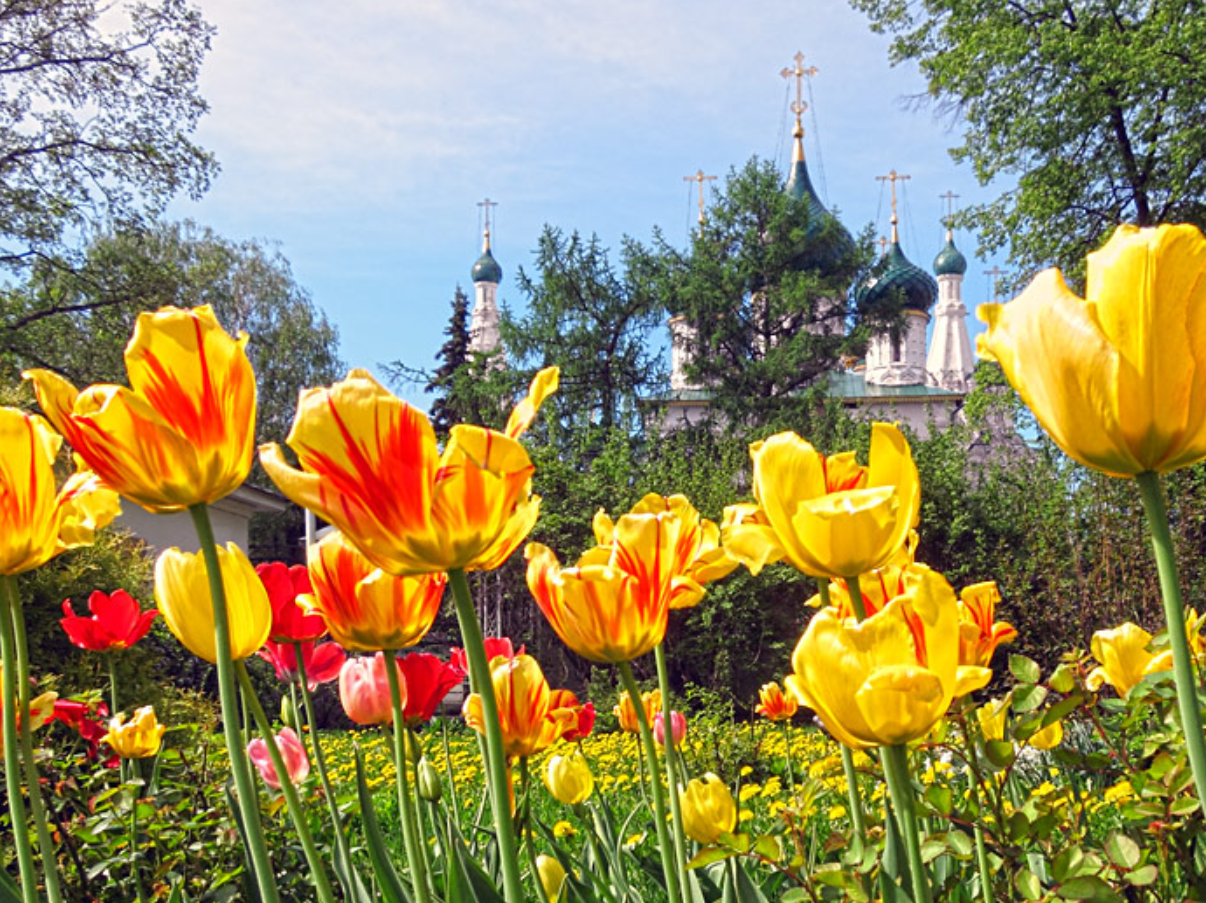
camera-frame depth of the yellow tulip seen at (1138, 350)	42.5 cm
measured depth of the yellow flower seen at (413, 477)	44.1 cm
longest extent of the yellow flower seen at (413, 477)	9.6 cm
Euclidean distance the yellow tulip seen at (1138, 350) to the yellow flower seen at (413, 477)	24.9 cm
